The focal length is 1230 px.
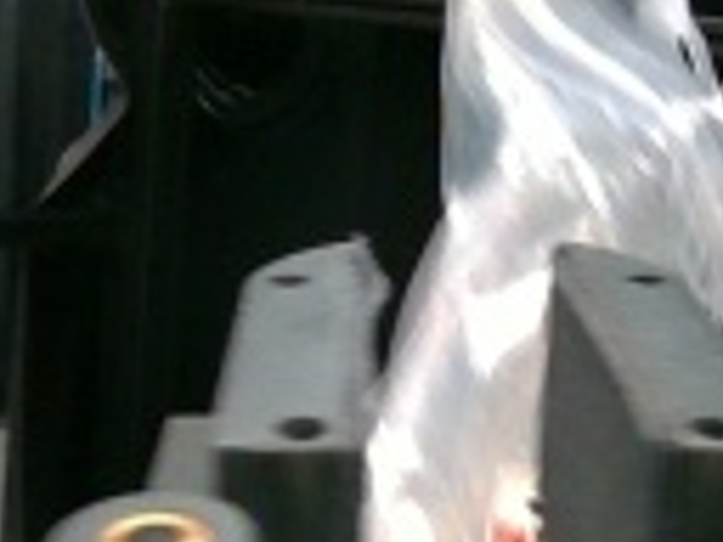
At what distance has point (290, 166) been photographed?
4.823 feet

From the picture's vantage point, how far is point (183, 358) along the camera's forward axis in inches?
63.18

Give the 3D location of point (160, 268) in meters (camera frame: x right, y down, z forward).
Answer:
(-0.250, -0.001, 1.549)

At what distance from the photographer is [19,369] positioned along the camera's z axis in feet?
5.414

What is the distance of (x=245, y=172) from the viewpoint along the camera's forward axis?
1.510 meters

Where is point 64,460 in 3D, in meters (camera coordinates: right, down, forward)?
(-0.412, 0.264, 1.695)

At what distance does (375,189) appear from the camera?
1.400 metres

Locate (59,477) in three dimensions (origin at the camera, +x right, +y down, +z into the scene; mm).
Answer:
(-421, 289, 1697)

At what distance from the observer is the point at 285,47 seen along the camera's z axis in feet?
4.790

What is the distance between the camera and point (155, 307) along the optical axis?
1.555 m

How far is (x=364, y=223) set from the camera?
141.3cm

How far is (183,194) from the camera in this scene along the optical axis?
5.070ft
